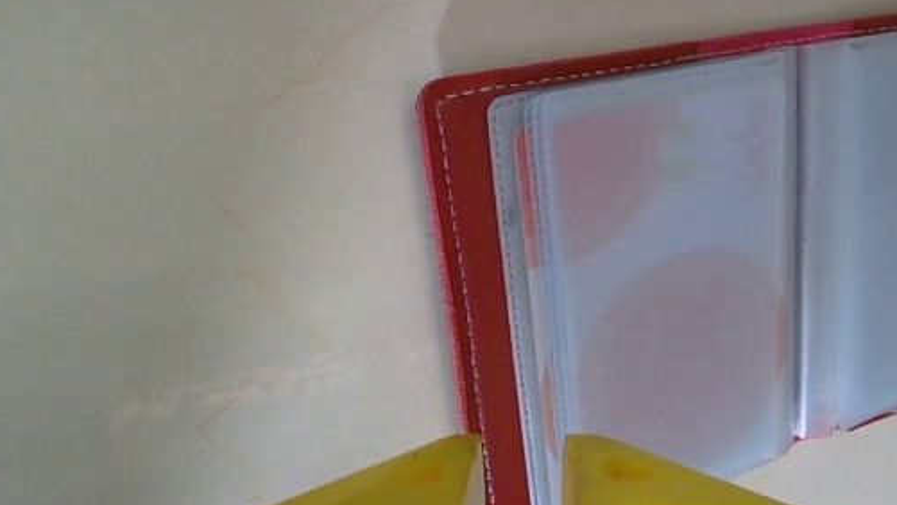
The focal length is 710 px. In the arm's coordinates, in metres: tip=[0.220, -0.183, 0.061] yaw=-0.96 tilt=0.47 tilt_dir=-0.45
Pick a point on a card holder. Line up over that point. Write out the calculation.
Card holder: pixel (738, 246)
Spot straight below the gripper: (423, 343)
Gap right in the picture ≈ 0.073 m
Gap up in the picture ≈ 0.010 m
Picture right, in the arm's axes = (cos(yaw), sin(yaw)) = (cos(-0.96), sin(-0.96)) = (0.574, -0.819)
Picture up, in the arm's axes = (-sin(yaw), cos(yaw)) = (0.819, 0.574)
Move = gap right * picture right + gap up * picture up = 0.073 * (0.574, -0.819) + 0.010 * (0.819, 0.574) = (0.050, -0.054) m
Goal = tip + move = (0.220, -0.183) + (0.050, -0.054) = (0.270, -0.237) m
Length of the move = sqrt(0.050^2 + (-0.054)^2) = 0.074 m
Lined up before moving (within 0.02 m)? 0.074 >= 0.02, so no
